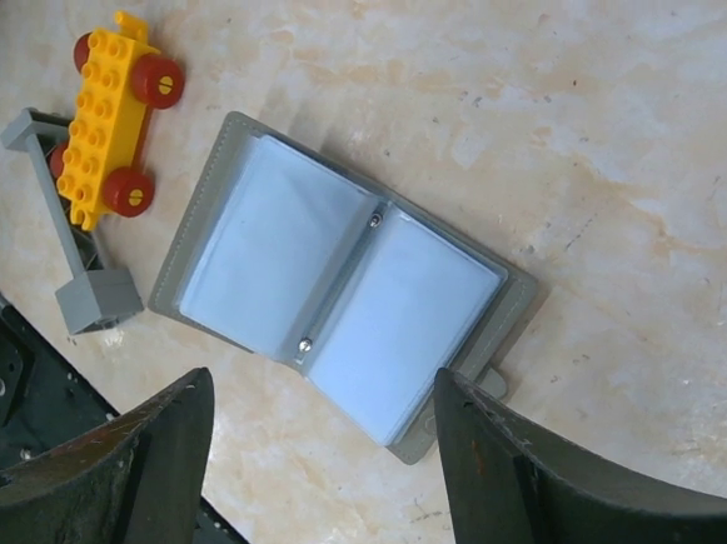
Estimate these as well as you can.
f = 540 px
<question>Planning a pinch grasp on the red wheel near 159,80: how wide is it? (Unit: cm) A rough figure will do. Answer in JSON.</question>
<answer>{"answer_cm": 3}</answer>
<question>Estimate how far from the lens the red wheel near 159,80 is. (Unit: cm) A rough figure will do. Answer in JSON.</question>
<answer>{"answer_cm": 29}</answer>
